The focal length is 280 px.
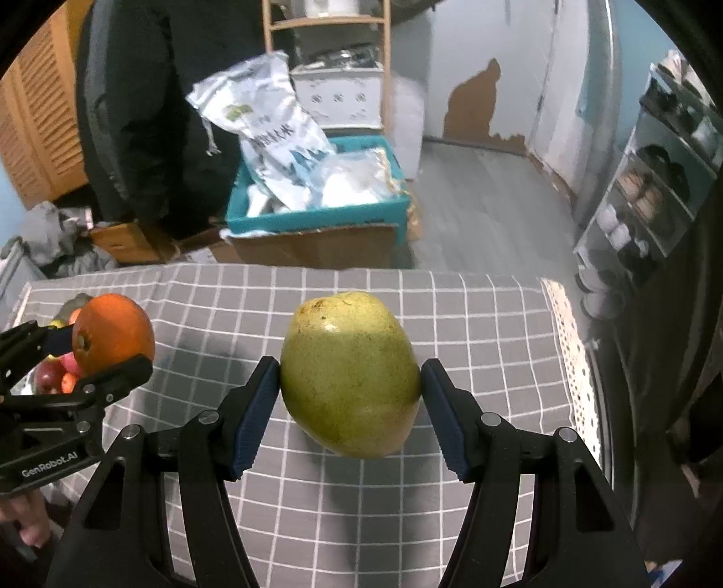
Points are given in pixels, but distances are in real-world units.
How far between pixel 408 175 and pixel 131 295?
1104mm

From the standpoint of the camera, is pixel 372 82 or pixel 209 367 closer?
pixel 209 367

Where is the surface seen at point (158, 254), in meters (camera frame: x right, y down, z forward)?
(-0.726, -0.142, 0.809)

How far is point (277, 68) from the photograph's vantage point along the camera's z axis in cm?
42.7

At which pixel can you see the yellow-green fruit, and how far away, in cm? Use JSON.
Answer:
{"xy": [350, 371], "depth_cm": 9.6}

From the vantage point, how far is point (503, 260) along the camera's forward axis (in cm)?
89.4

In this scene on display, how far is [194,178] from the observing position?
56.8cm

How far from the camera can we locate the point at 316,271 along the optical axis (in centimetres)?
35.2

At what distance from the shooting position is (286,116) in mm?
505

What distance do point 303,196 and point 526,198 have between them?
1.135 meters

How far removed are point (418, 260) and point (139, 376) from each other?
0.844 meters

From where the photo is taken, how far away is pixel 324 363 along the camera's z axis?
0.323ft

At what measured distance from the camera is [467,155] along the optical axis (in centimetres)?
134.9

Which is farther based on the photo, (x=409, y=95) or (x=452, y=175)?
(x=452, y=175)

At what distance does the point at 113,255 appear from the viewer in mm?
782

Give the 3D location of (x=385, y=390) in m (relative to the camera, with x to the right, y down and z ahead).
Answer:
(0.009, 0.035, 0.097)

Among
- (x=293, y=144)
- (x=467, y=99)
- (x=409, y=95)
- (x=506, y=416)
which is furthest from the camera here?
(x=467, y=99)

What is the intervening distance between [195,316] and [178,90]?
48.8 cm
